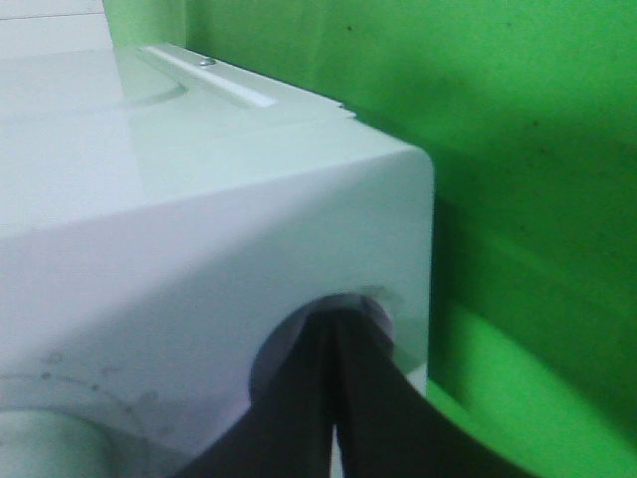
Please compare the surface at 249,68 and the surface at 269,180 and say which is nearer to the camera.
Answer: The surface at 269,180
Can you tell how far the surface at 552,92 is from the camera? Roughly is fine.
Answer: Approximately 4 inches
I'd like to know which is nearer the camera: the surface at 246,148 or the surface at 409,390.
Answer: The surface at 409,390
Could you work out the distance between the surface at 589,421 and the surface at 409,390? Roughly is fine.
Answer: Approximately 2 inches
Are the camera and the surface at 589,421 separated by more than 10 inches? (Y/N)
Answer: N
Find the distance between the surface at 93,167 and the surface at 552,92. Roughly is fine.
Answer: Approximately 4 inches
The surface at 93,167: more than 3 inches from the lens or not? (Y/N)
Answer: Y
